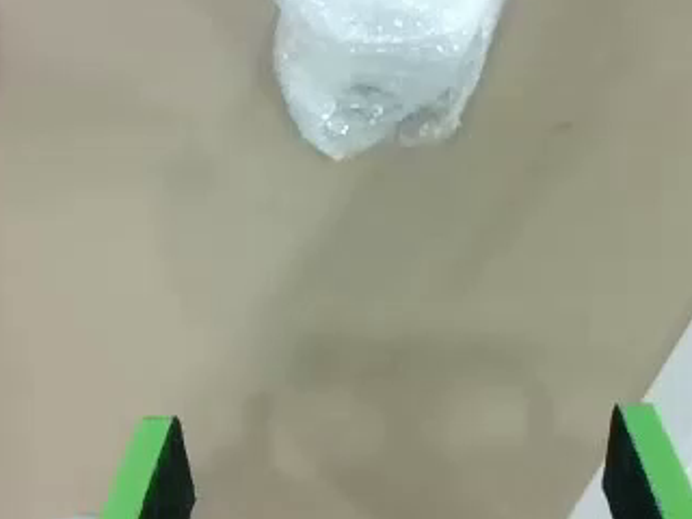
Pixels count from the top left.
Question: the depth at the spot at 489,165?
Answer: 0.275 m

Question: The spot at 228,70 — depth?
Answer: 0.268 m

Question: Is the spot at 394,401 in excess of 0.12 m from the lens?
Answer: yes

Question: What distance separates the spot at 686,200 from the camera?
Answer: 0.281 m

